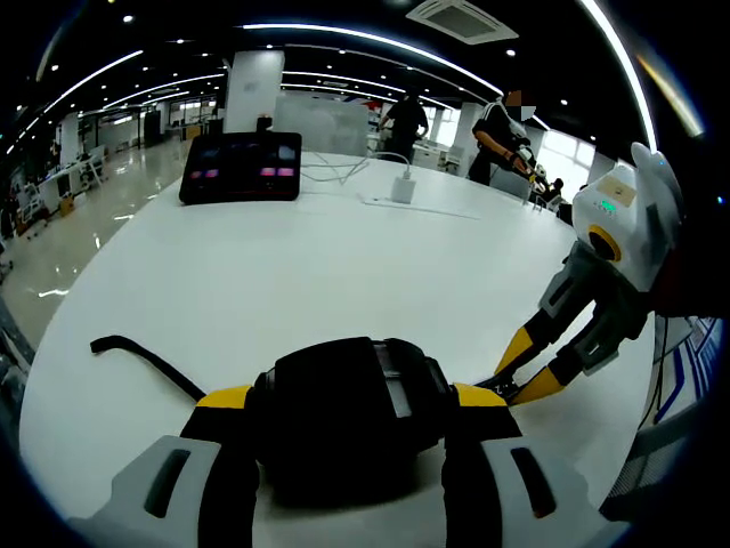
the tape measure at [347, 422] vs the surface at [215, 97] nearer: The tape measure at [347, 422].
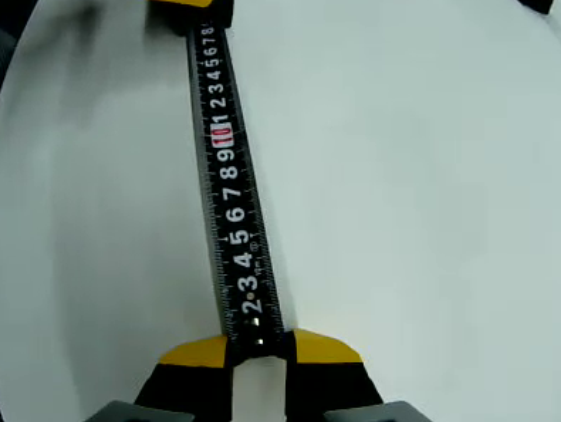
the blade at [222, 149] vs the surface at [50, 6] nearer: The blade at [222, 149].
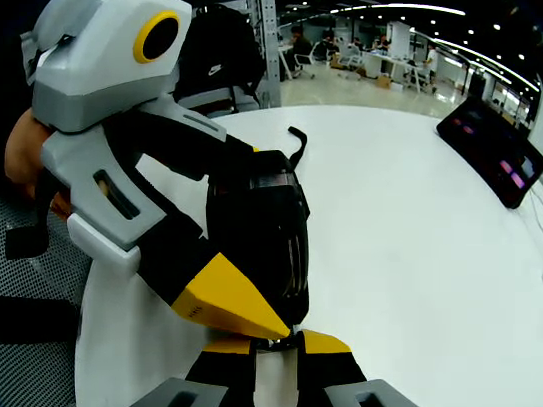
the surface at [344, 168] vs the case at [255, 227] nearer: The case at [255, 227].
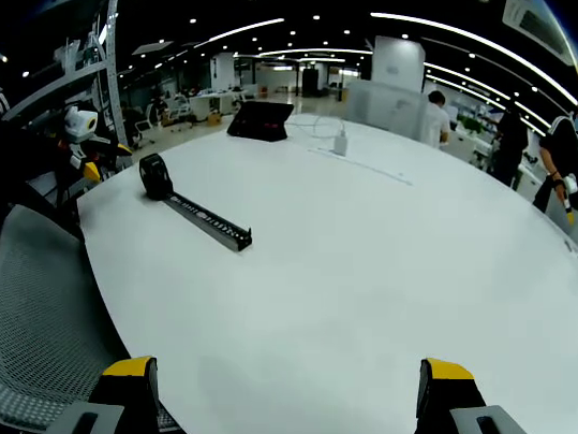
the surface at [423, 136] vs the tape measure at [154, 176] nearer: The tape measure at [154, 176].
